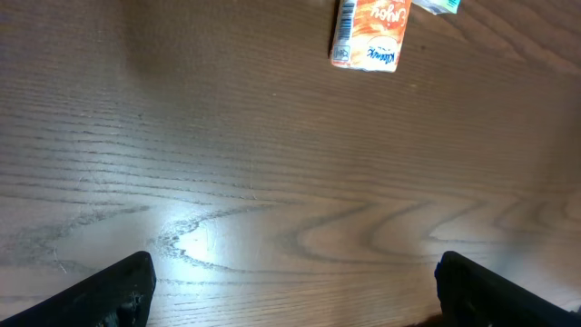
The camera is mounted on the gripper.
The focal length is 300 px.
Range to the orange box at (371,33)? I need it in cm.
About 22.4 cm.
Compute the norm of the vector from the orange box at (371,33) to point (473,274). I need it in cm.
About 19.6 cm.
In this image, which is closer: point (240,220) or point (509,279)?
Point (240,220).
